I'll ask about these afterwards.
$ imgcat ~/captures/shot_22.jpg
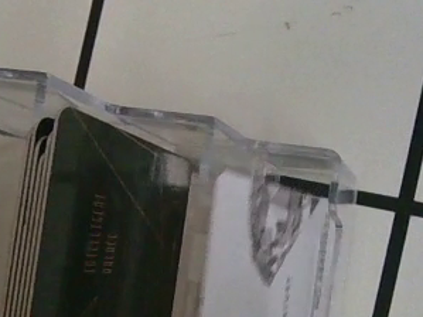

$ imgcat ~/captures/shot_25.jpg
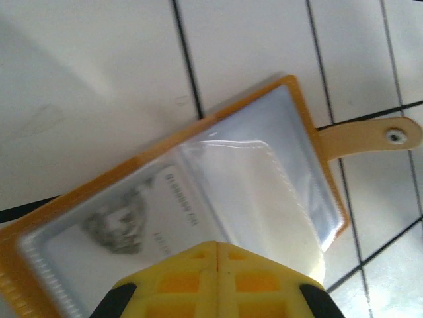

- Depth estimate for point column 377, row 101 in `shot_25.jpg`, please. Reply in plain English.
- Roughly 20.7 centimeters from the viewpoint.
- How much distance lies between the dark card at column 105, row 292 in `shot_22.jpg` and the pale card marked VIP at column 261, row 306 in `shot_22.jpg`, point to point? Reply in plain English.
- The distance is about 3.7 centimeters.
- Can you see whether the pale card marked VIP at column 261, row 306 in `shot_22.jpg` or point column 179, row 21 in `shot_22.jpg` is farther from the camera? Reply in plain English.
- The farther one is point column 179, row 21 in `shot_22.jpg`.
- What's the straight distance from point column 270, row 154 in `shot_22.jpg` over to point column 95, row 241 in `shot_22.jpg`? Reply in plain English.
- They're about 7.1 centimeters apart.
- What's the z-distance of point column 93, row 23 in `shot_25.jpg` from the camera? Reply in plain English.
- Estimated at 10.4 centimeters.
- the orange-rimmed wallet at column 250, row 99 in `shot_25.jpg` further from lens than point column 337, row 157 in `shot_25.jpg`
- No
